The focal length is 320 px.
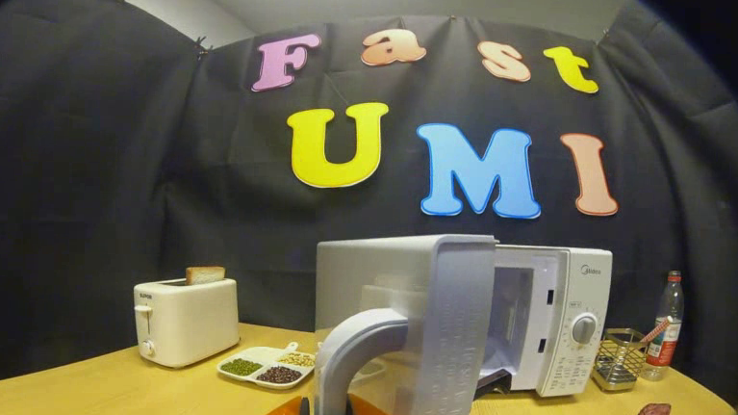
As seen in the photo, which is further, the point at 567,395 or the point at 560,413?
the point at 567,395

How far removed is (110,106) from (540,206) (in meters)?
1.339

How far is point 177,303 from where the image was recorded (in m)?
0.424

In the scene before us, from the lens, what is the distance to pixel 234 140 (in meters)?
0.985

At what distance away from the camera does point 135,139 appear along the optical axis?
0.822m

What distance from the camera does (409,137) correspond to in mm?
899

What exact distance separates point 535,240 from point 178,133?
1229 mm

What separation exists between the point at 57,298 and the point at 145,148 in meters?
0.616

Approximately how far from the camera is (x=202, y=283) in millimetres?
509

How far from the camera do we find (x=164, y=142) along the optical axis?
0.927 metres

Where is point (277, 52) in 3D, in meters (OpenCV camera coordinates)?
(-0.323, -0.736, 1.090)

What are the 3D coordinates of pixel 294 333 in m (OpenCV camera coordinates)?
(-0.183, 0.359, 0.714)

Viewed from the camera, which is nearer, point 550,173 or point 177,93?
point 550,173

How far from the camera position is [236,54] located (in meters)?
1.119

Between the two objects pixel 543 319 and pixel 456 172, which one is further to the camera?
pixel 456 172

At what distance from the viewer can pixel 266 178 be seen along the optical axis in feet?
3.027

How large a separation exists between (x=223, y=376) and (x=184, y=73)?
4.225 ft

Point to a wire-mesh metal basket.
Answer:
(620, 360)
